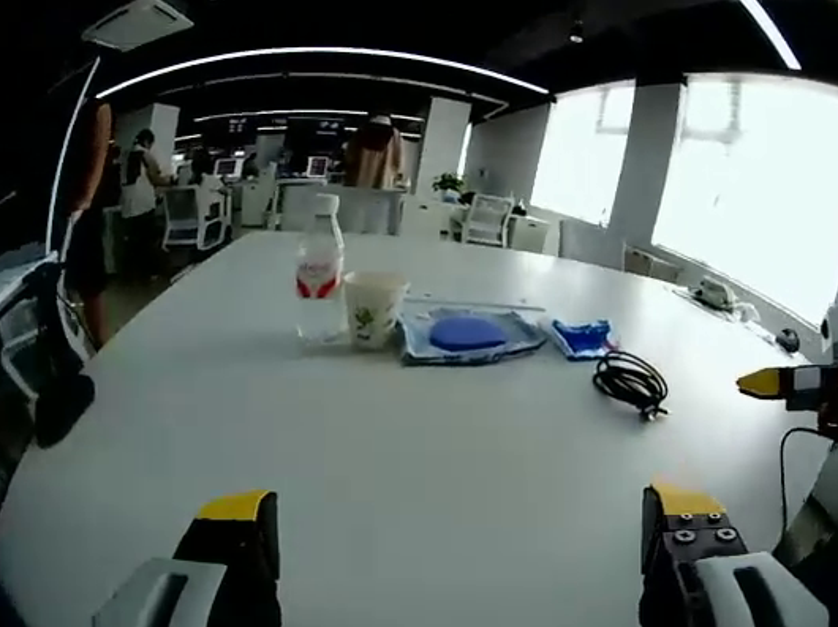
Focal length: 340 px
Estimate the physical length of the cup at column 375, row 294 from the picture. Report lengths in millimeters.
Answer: 96 mm.
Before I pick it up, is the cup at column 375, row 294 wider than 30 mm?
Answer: Yes.
